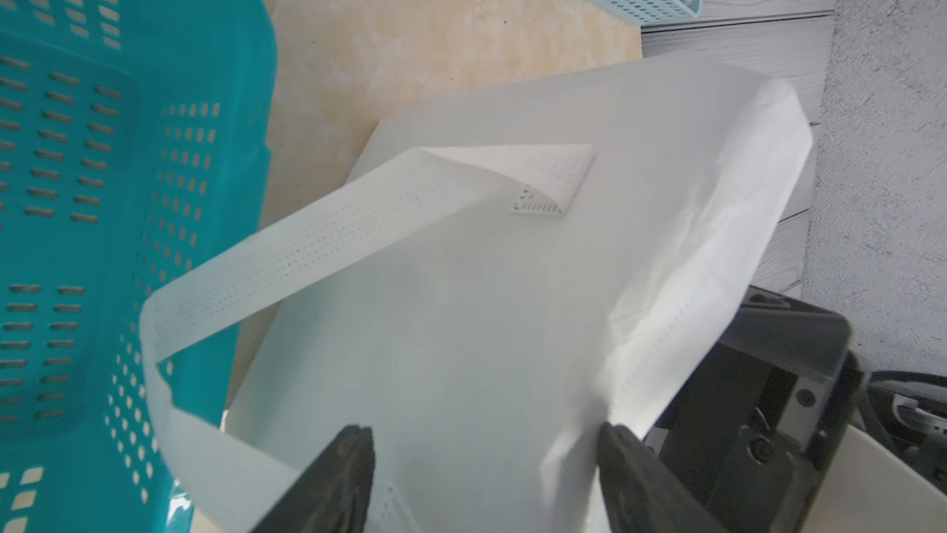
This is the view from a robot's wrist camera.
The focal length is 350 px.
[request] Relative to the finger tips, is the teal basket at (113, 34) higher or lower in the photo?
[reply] higher
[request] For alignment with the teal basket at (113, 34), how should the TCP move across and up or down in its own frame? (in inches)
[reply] 6.5 left / 3.6 up
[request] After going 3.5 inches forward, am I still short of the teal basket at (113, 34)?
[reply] yes
